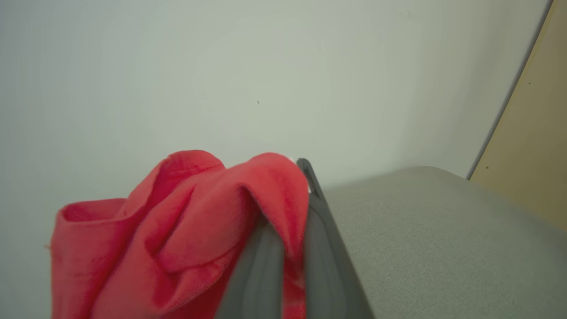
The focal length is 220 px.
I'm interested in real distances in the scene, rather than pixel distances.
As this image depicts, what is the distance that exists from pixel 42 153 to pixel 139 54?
9.64 inches

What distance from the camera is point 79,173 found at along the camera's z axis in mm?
396

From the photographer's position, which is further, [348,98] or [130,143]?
[348,98]

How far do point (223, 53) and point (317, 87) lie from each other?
0.207 meters

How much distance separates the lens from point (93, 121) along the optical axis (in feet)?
1.182

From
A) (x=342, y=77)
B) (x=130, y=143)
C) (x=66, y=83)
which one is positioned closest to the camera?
(x=66, y=83)

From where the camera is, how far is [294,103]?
481 millimetres

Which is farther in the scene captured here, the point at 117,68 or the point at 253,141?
the point at 253,141

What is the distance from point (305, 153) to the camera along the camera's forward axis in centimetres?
56.1

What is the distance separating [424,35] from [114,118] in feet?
2.209

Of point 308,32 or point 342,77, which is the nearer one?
point 308,32

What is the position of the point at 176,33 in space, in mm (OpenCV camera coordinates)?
(-172, -196, 338)

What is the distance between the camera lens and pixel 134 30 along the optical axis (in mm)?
317

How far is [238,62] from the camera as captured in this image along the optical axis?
0.394 meters

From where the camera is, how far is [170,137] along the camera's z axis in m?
0.423

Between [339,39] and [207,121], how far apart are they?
310 mm

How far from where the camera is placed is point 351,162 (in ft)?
2.101

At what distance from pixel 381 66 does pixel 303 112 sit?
212 mm

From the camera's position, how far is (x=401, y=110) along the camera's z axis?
60.3cm

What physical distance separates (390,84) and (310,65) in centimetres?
23.4

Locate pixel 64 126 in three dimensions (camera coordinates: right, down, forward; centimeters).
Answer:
(-36.9, -5.2, 34.7)

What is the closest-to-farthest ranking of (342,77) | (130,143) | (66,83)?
(66,83) → (130,143) → (342,77)

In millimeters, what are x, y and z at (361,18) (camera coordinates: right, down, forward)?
(150, -277, 429)
